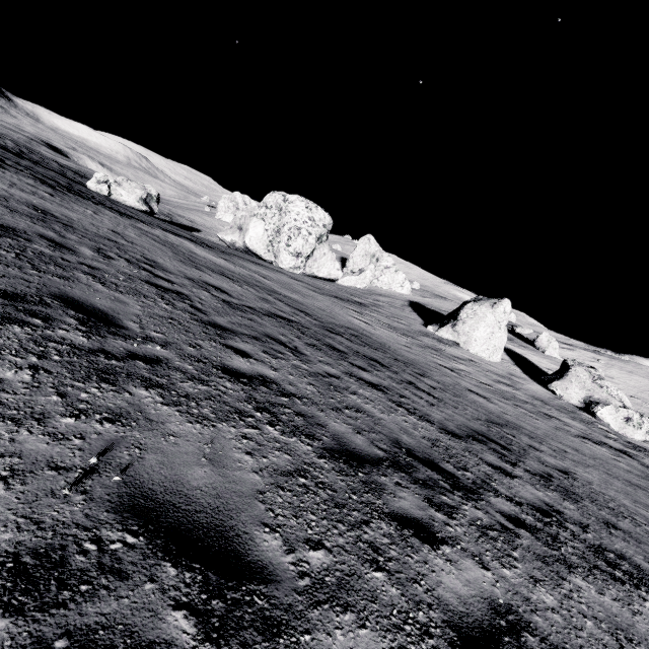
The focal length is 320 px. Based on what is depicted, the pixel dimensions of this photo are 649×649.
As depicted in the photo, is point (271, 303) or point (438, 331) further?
point (438, 331)

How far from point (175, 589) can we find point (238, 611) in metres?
0.40

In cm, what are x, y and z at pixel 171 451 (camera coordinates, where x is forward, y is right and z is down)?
(297, -140, 117)

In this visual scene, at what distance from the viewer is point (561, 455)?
1026 cm

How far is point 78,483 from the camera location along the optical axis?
230cm

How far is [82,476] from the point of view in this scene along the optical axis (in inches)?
93.0

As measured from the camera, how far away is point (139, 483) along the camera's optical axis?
98.9 inches

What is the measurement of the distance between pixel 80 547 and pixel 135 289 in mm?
5950

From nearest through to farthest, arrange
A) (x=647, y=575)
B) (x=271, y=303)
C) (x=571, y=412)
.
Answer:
(x=647, y=575), (x=271, y=303), (x=571, y=412)

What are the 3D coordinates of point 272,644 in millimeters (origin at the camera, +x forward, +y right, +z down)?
(1896, -305, 1869)

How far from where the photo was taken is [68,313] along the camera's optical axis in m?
4.57

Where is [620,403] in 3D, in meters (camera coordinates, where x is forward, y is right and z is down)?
(19.45, 17.72, 4.71)

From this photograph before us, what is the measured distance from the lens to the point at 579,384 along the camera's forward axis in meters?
21.0

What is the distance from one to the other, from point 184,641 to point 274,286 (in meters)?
16.2

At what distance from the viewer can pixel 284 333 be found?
29.9ft

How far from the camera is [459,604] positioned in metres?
2.83

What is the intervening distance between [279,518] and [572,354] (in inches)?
1826

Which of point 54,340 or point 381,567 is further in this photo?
point 54,340

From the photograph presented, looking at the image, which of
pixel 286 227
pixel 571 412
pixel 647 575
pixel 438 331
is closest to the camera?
pixel 647 575

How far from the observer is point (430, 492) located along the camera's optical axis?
448 cm

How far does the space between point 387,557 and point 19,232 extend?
9.25 meters

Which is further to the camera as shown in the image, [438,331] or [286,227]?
[286,227]

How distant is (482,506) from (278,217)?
102 ft
